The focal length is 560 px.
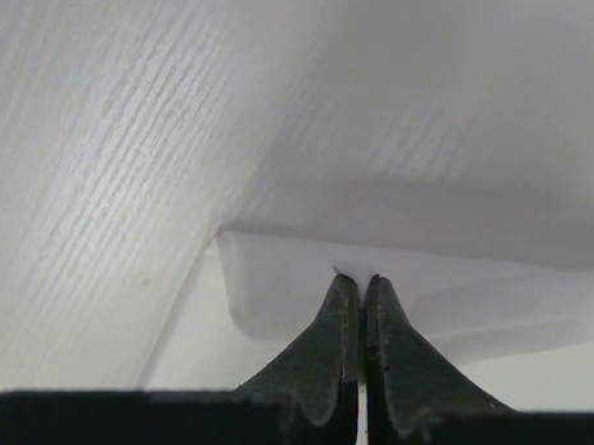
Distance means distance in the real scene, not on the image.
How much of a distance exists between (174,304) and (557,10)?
0.604ft

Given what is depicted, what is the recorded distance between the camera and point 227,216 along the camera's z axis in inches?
8.44

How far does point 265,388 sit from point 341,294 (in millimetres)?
49

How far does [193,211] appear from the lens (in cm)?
21.3

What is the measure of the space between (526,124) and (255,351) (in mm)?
142

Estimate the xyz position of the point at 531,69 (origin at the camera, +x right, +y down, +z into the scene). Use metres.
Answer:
(0.090, -0.059, 0.204)

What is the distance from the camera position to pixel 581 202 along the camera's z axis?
0.729ft

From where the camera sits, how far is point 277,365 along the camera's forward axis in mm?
88

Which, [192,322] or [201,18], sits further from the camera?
[192,322]

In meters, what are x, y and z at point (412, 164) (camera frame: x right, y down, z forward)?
(0.045, -0.022, 0.213)

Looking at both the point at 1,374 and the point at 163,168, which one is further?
the point at 1,374

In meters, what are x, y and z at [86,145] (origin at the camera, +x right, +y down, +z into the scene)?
(-0.072, -0.027, 0.204)

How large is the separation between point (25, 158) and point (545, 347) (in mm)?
223

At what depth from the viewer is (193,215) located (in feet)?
0.701

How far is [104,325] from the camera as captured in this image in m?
0.224

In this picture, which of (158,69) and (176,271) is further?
(176,271)

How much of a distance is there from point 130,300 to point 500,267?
14.9 centimetres

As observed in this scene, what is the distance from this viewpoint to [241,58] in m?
0.198

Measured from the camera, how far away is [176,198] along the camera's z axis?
0.211 meters

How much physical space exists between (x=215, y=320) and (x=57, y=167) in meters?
0.080

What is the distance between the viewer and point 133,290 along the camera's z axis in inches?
8.70
